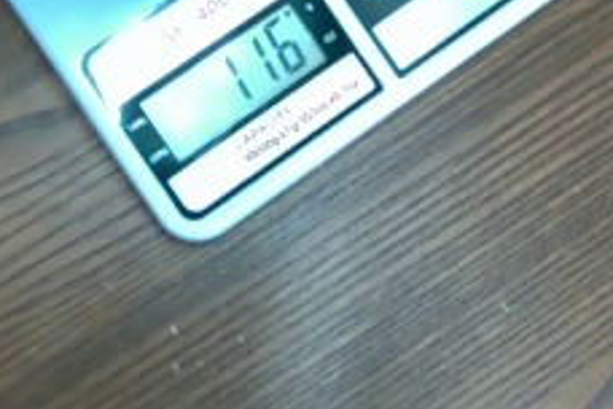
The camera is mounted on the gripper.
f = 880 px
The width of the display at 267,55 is 2 centimeters.
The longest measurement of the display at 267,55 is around 5 centimeters.
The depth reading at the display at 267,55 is 25 centimeters.
